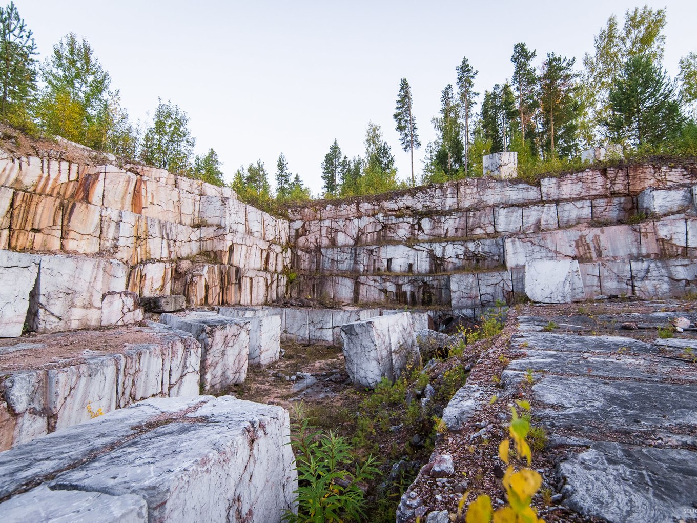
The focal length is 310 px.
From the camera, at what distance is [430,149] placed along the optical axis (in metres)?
28.5

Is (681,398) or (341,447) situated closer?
(681,398)

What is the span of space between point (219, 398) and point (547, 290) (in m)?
9.67

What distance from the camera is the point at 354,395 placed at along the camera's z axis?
264 inches

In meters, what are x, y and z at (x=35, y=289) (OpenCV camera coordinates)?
(-5.92, 0.54, 5.92)

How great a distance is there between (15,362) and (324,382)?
5543 millimetres

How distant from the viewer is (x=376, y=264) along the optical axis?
49.0ft

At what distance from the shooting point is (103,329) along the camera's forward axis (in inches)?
265

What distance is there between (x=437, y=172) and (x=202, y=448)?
19.8 meters

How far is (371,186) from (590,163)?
10.8 meters

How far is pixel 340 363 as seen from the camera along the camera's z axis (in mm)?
9703

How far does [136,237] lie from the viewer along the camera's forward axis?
10060mm

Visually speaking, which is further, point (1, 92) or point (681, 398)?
point (1, 92)

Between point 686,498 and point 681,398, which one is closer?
point 686,498

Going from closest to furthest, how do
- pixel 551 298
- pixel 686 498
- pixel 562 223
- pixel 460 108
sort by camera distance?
pixel 686 498, pixel 551 298, pixel 562 223, pixel 460 108

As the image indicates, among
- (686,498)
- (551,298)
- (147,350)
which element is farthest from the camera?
(551,298)

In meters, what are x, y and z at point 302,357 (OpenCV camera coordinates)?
(-1.55, 3.22, 10.47)

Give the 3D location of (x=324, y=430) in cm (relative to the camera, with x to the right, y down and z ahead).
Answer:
(-39, 272, 504)

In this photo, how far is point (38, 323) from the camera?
19.3 feet

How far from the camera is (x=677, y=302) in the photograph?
8169 millimetres

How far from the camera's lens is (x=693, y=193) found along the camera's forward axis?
10.9m

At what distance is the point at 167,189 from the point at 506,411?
42.0 ft

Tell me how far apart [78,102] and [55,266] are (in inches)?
511
